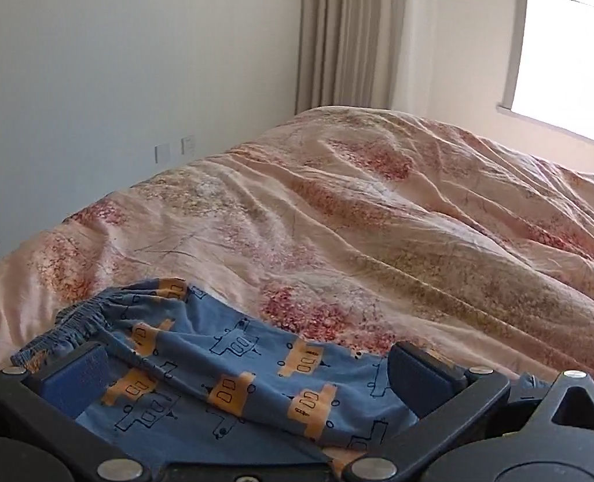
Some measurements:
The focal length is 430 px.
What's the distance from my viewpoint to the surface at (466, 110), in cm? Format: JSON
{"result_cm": 234.7}
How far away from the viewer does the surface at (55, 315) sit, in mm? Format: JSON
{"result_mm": 512}
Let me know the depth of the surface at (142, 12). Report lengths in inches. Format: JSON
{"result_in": 60.2}
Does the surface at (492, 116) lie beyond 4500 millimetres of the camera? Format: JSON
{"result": false}
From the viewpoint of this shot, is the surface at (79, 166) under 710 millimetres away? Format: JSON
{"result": false}
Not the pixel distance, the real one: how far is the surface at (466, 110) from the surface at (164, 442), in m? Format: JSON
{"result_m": 2.469}
